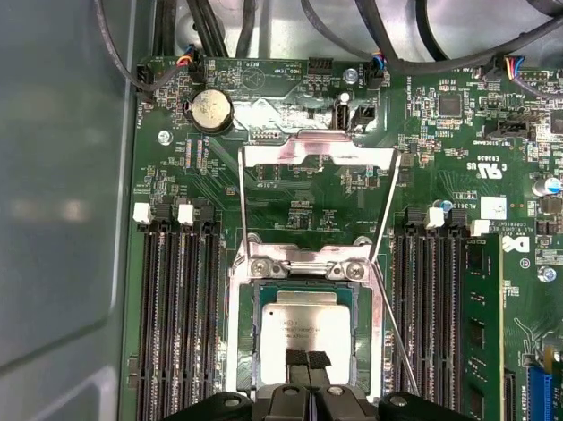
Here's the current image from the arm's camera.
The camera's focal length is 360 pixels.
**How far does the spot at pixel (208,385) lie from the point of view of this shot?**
Looking through the camera, the spot at pixel (208,385) is about 17.0 centimeters away.

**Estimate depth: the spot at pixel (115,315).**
The range from the camera to the spot at pixel (115,315) is 17.0 centimeters.

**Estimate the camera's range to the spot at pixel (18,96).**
The depth of the spot at pixel (18,96) is 10.6 centimeters.

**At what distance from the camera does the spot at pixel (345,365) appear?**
The range from the camera to the spot at pixel (345,365) is 16.5 centimeters.

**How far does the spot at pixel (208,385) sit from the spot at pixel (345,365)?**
Taking depth into account, the spot at pixel (345,365) and the spot at pixel (208,385) are 6.8 centimeters apart.

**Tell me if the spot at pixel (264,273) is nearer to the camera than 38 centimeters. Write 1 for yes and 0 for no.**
1

